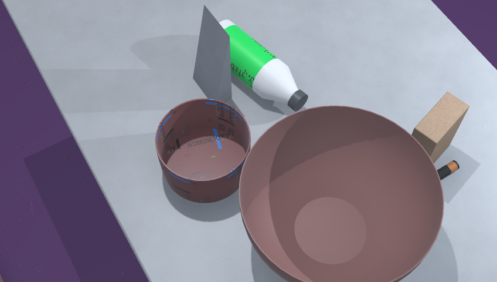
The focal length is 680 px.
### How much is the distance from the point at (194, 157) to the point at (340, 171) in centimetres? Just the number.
20.7

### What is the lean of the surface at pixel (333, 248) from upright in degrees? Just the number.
90

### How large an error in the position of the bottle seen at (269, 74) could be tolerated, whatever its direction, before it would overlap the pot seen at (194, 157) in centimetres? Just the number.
6.4

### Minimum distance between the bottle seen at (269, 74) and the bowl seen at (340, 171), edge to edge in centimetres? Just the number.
7.5

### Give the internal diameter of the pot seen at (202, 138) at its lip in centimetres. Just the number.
12.3

